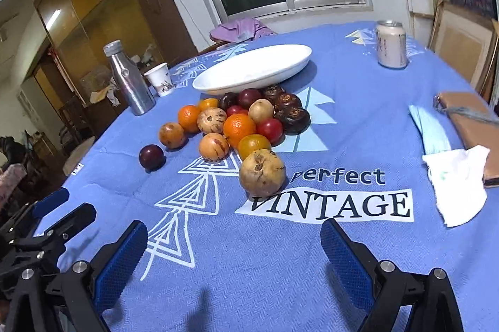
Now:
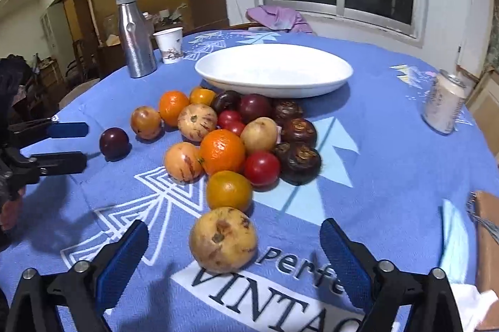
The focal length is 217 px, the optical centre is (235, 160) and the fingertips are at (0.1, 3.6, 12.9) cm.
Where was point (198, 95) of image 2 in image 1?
[205, 104]
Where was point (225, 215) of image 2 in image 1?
[258, 152]
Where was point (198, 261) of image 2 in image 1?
[250, 196]
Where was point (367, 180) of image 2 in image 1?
[347, 115]
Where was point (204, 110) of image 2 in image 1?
[215, 110]
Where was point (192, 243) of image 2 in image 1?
[242, 178]
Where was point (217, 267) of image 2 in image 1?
[264, 187]
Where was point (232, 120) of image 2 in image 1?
[237, 111]
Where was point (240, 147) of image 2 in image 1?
[251, 121]
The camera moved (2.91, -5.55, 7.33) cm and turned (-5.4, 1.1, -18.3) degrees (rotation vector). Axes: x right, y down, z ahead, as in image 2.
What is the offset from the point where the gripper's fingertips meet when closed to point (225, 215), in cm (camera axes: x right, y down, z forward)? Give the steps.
Same point in image 1: (258, 152)
Lens distortion: small
Without the rotation = (258, 152) rotated by (5.4, -1.1, 18.3) degrees = (259, 139)
Shift in y = 139 - 215 = -76 px
Pixels from centre = 139 - 160 = -21 px
Depth = (focal length · move down - pixels from centre · move ahead) / shift = (217 · (-5.55) - (-21) · 7.33) / (-76) = (-1204.35 - (-153.93)) / (-76) = -1050.42 / (-76) = 13.8 cm
Right of the camera = (x - centre x) · depth / focal length = (225 - 235) · 13.8 / 217 = -0.6 cm
Down from the camera = (y - centre y) · depth / focal length = (215 - 160) · 13.8 / 217 = 3.5 cm
Offset = (right, down, depth) - fingertips = (-0.6, 3.5, 13.8) - (0.1, 3.6, 12.9) = (-0.7, -0.1, 0.9) cm
Between the fingers? maybe
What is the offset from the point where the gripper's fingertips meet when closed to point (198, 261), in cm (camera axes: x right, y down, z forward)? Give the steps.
Same point in image 1: (250, 196)
Lens distortion: too large to triangulate
Depth ≈ 13.2 cm
Right of the camera ≈ -2.5 cm
Down from the camera ≈ 6.8 cm
Offset = (right, down, depth) - fingertips = (-2.5, 6.8, 13.2) - (0.1, 3.6, 12.9) = (-2.6, 3.2, 0.3) cm
Between the fingers? no
